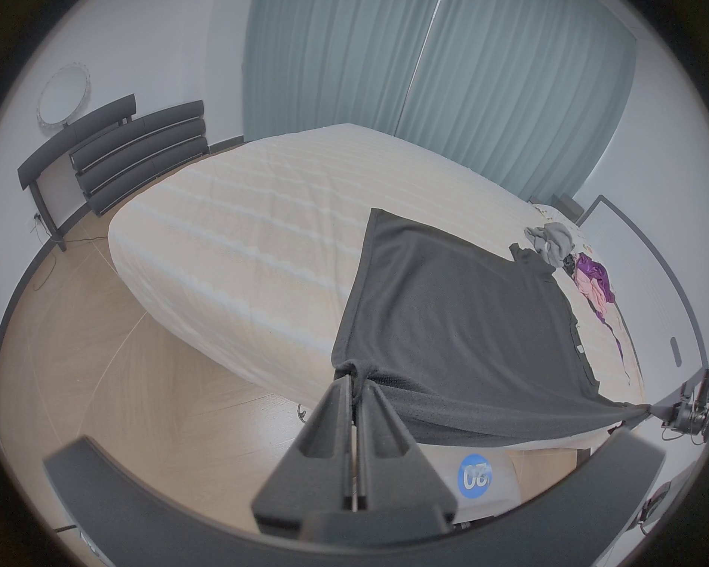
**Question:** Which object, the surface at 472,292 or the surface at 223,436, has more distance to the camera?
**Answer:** the surface at 223,436

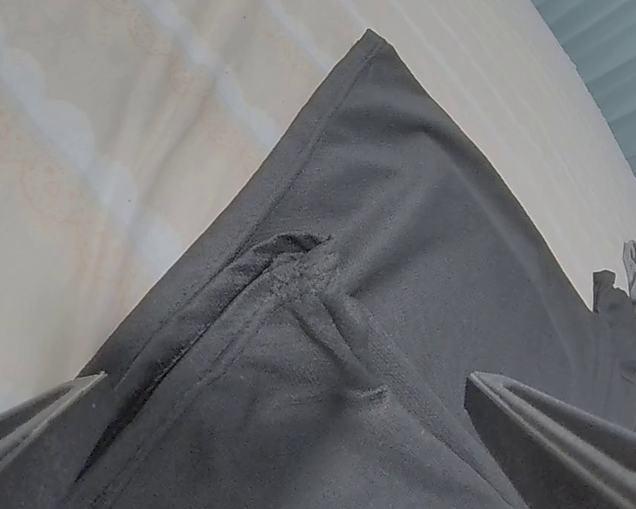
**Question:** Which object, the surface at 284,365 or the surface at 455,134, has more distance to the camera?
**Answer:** the surface at 455,134

